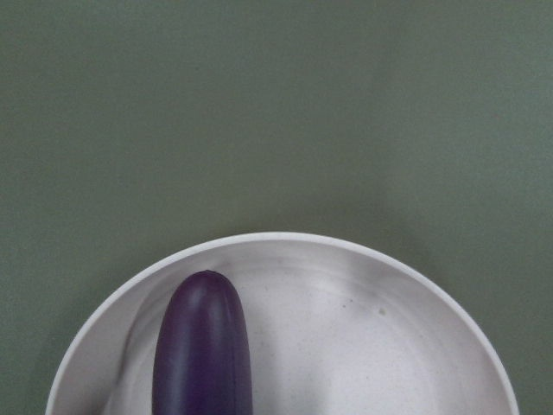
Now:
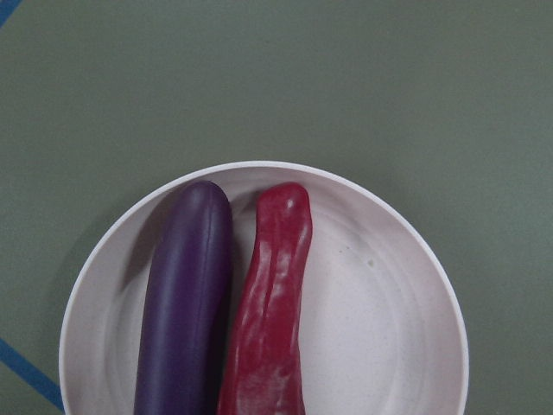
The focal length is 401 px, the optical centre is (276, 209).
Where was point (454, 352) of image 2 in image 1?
[500, 401]
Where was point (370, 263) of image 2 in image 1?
[381, 312]
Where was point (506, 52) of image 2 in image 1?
[495, 15]
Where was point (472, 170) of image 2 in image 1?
[478, 173]
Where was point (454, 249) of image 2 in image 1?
[474, 270]
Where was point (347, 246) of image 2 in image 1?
[351, 299]
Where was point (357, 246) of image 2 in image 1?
[362, 297]
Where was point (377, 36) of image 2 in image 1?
[330, 32]
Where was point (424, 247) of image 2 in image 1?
[444, 296]
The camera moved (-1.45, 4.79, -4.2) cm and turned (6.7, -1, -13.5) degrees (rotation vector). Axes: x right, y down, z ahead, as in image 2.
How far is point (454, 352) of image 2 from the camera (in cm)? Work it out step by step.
In image 1: (500, 401)
Lens distortion: small
With the camera's turn undone = (500, 401) rotated by (-6.7, 1, 13.5) degrees = (465, 518)
Parallax in y = 518 - 352 = 166 px
Pixels from centre = 518 - 209 = 309 px
Depth = (focal length * move down - pixels from centre * move ahead) / parallax = (401 * 4.79 - 309 * (-4.2)) / 166 = (1920.79 - (-1297.8)) / 166 = 3218.59 / 166 = 19.4 cm
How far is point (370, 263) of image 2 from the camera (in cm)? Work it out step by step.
In image 1: (381, 312)
Lens distortion: small
With the camera's turn undone = (381, 312) rotated by (-6.7, 1, 13.5) degrees = (359, 388)
Parallax in y = 388 - 263 = 125 px
Pixels from centre = 388 - 209 = 179 px
Depth = (focal length * move down - pixels from centre * move ahead) / parallax = (401 * 4.79 - 179 * (-4.2)) / 125 = (1920.79 - (-751.8)) / 125 = 2672.59 / 125 = 21.4 cm
